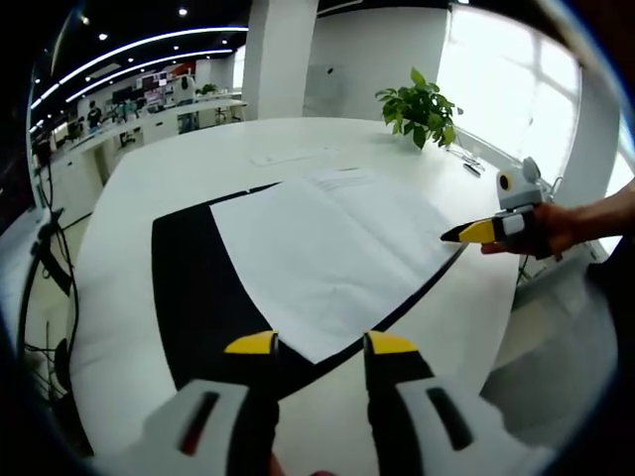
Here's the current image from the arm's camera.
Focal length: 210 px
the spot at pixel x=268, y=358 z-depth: 3.2 inches
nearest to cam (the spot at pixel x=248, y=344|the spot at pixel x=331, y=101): the spot at pixel x=248, y=344
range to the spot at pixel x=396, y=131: 38.7 inches
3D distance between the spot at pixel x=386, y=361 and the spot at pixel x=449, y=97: 107.1 inches
